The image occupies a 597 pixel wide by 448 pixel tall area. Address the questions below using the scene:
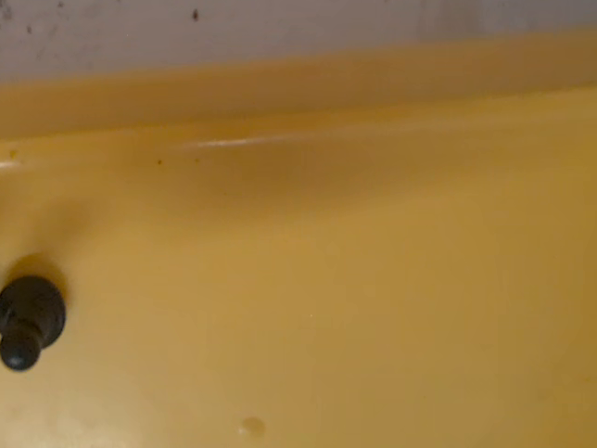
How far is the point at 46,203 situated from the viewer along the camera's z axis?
0.405 feet

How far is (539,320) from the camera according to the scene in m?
0.164

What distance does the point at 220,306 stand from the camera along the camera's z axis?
0.141 meters

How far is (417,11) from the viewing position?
5.57 inches

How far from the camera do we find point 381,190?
145mm

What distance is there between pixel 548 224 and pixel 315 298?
5.1 centimetres

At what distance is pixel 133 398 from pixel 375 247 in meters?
0.063

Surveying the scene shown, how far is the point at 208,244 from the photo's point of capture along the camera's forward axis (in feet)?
0.448

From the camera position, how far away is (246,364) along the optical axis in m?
0.147

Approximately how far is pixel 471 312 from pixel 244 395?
53mm

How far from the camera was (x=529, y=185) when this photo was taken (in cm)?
15.4

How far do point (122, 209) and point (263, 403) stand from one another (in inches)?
2.17

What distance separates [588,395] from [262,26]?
110 mm

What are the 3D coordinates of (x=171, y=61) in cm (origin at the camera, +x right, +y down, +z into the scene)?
(-2.7, -3.2, 12.9)

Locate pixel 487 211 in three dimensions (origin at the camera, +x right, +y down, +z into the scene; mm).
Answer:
(37, -3, 153)

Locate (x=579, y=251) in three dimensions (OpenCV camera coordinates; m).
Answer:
(0.056, 0.006, 0.162)

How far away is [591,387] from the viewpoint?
17.3 cm
